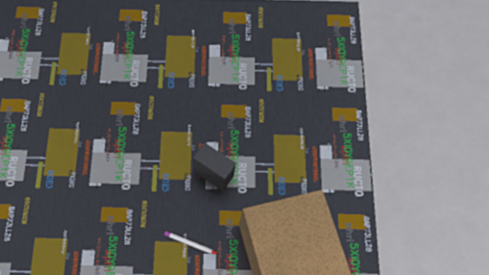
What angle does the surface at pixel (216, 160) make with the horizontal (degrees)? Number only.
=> 0
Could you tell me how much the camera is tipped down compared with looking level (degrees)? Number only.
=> 65
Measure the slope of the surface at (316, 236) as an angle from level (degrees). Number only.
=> 0
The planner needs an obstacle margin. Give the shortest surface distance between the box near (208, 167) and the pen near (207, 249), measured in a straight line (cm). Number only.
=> 12.5
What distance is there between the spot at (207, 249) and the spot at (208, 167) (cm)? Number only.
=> 16.5
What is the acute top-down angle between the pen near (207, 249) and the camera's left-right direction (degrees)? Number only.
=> 21
